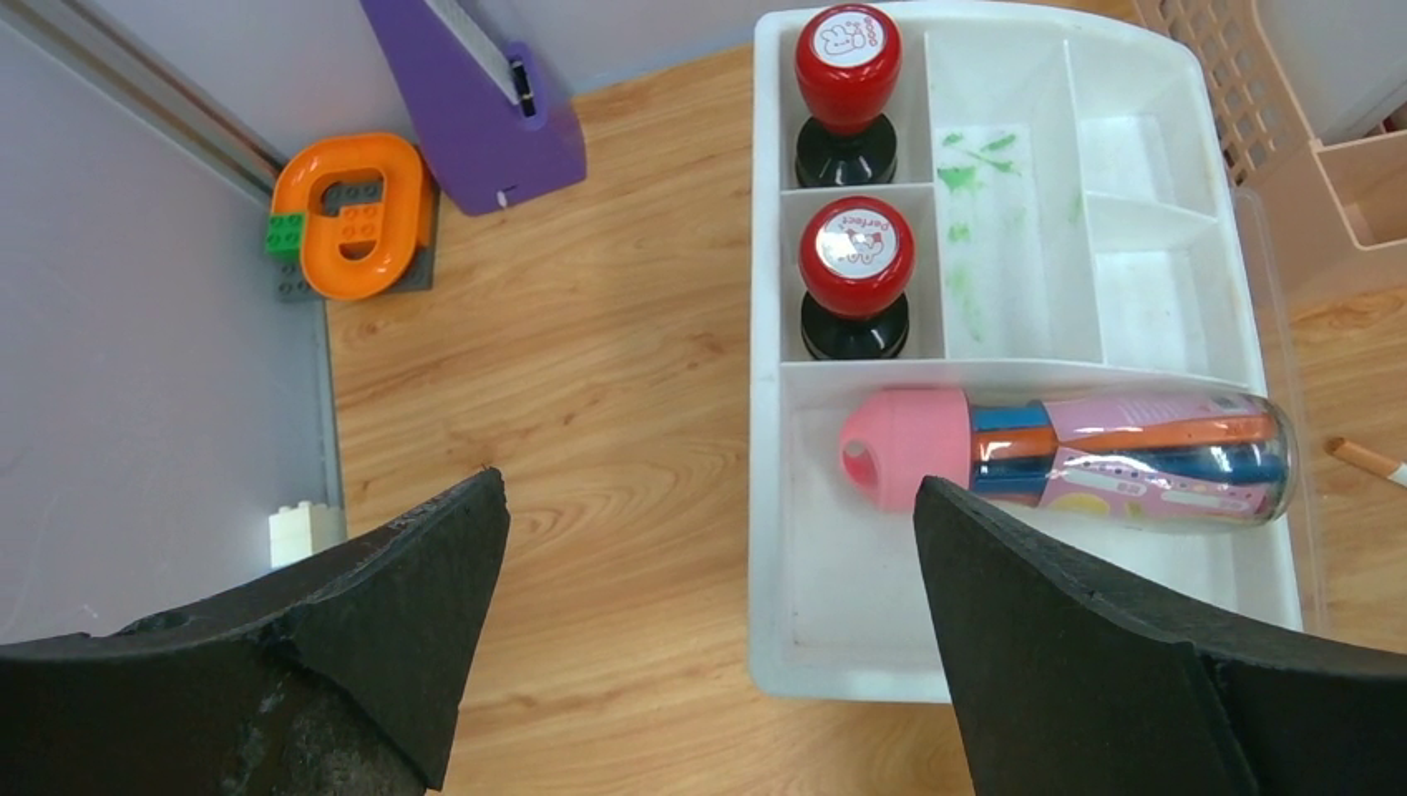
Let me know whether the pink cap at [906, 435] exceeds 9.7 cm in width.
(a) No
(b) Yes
(a)
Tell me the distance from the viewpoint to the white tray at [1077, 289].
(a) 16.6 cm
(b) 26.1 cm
(b)
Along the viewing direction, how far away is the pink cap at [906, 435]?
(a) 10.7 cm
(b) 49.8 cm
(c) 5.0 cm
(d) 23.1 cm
(d)
